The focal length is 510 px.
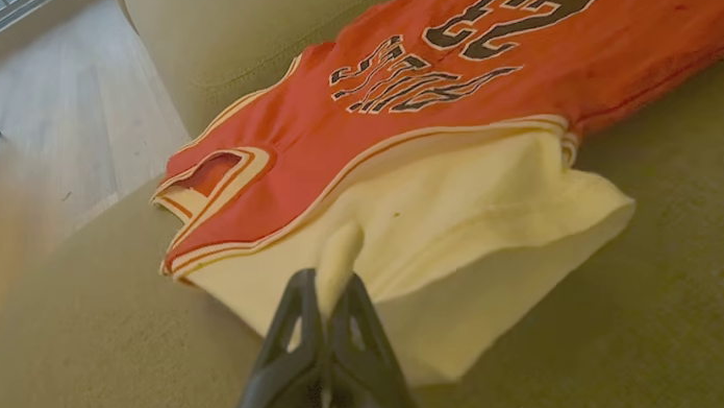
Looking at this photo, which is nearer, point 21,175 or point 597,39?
point 597,39

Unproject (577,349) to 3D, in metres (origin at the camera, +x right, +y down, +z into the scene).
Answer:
(0.076, 0.051, 0.185)

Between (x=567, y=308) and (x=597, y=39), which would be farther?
(x=597, y=39)

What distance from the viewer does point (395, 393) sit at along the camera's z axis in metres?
0.069

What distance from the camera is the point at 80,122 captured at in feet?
5.388

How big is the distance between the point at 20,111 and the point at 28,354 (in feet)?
7.013

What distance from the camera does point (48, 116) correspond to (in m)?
1.809

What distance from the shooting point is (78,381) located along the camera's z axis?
0.273m

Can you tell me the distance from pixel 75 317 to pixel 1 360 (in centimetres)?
7.1

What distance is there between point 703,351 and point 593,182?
2.85 inches

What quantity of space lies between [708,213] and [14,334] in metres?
0.416

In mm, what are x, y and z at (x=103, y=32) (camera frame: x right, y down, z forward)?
(-1230, -816, 2323)

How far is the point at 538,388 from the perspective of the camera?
181mm

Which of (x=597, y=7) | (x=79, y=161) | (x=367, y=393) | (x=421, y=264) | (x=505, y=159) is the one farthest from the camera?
(x=79, y=161)

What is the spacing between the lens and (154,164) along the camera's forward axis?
1.251 meters

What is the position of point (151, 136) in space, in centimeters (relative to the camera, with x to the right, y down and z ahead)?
(-58.4, -18.8, 137.2)

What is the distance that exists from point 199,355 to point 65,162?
1490 mm

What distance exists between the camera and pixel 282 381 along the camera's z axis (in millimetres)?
72

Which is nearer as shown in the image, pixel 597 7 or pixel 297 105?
pixel 597 7

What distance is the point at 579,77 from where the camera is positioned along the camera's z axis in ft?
0.785

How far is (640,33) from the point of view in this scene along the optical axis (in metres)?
0.255

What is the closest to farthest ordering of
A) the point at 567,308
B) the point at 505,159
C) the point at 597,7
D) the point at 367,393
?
the point at 367,393 < the point at 505,159 < the point at 567,308 < the point at 597,7

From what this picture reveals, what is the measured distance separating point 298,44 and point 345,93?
27.3cm
